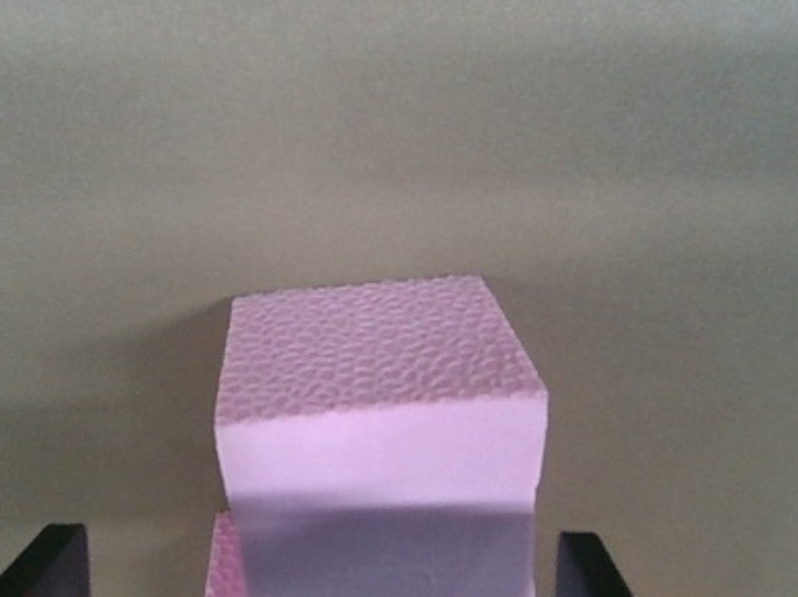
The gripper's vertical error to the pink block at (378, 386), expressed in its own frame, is 43 millimeters up.
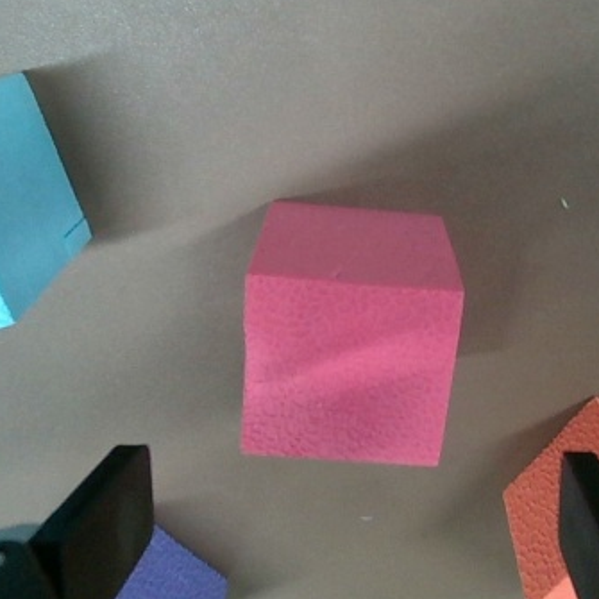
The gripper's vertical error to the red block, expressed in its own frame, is 22 millimeters up.
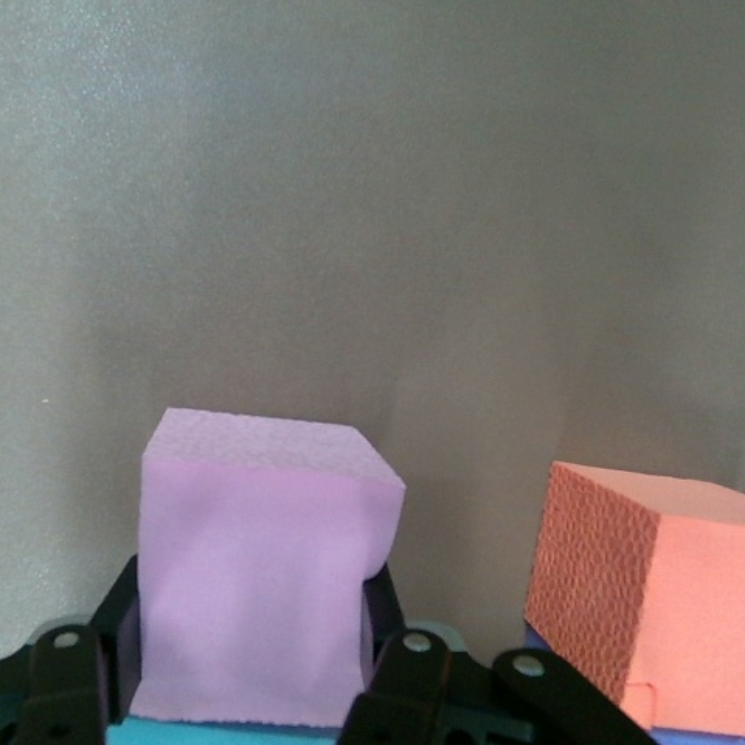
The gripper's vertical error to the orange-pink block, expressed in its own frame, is 5 millimeters up.
